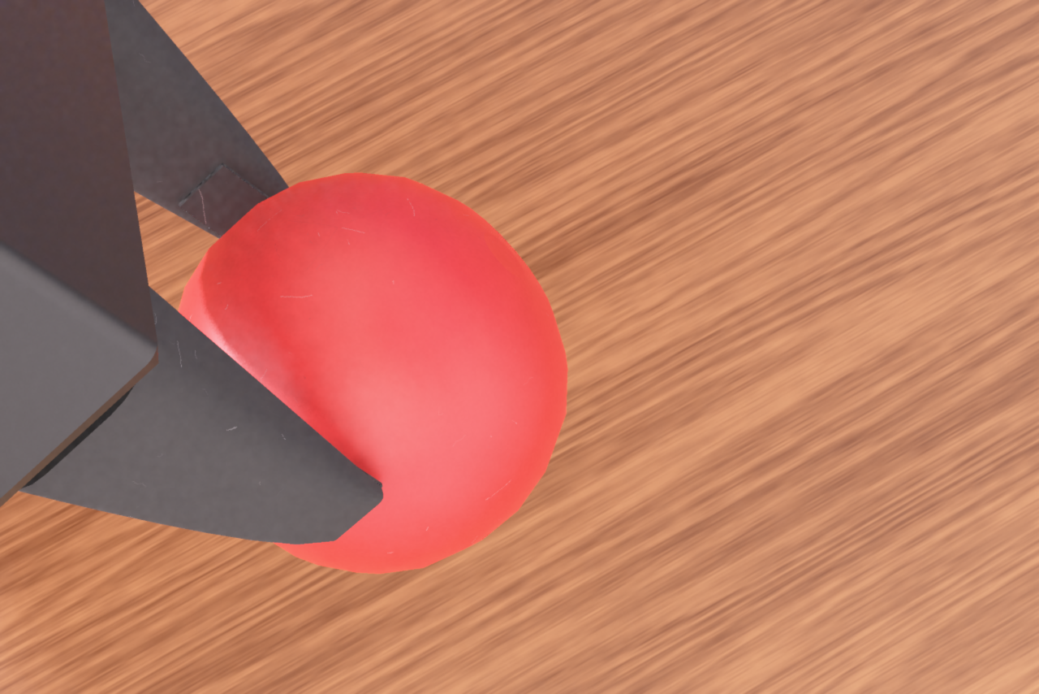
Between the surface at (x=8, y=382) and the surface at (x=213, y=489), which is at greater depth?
surface at (x=213, y=489)
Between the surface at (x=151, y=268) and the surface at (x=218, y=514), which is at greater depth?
surface at (x=151, y=268)
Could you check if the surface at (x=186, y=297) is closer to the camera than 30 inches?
Yes
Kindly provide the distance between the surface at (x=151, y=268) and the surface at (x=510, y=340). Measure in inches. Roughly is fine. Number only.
38
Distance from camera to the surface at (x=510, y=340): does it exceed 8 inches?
Yes
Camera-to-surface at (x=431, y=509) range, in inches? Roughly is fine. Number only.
15
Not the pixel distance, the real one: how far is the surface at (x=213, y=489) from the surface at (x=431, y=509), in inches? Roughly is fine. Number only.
2
